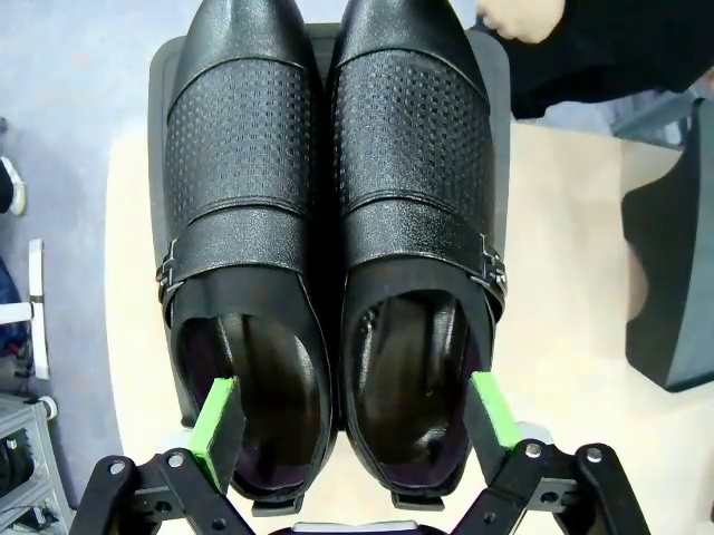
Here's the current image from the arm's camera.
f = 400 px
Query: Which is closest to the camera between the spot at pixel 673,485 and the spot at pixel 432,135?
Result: the spot at pixel 432,135
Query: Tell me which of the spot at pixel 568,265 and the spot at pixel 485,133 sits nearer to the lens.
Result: the spot at pixel 485,133
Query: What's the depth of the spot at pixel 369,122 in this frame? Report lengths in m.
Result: 0.159 m
